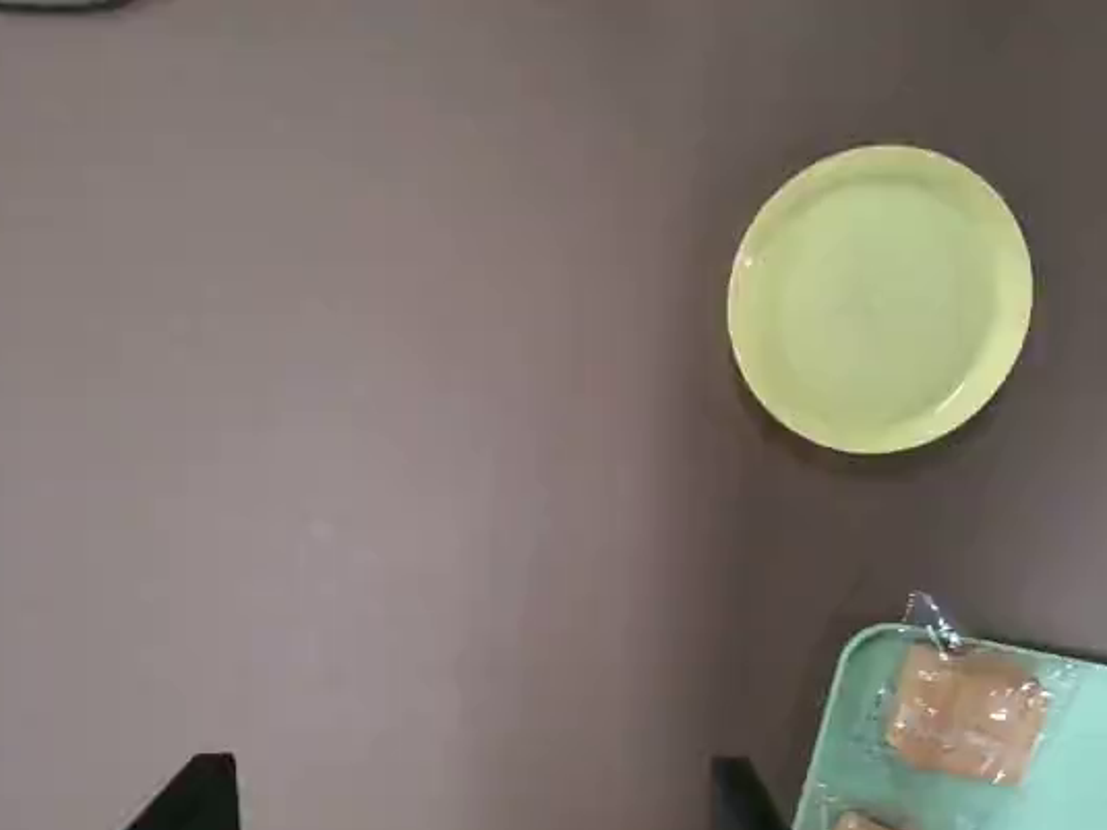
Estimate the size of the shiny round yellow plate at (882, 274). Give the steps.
Actual size ≈ 18.6 cm
Edges: (880, 145), (880, 452)
Size in the image = 452 - 145 = 307 px
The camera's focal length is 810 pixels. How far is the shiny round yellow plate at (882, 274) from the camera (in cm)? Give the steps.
Depth = focal length · actual size / size in the image = 810 · 18.6 / 307 = 49.1 cm
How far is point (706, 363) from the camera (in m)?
0.52
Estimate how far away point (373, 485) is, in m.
0.54
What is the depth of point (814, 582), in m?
0.54
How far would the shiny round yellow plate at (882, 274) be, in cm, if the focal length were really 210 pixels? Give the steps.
Depth = focal length · actual size / size in the image = 210 · 18.6 / 307 = 12.7 cm
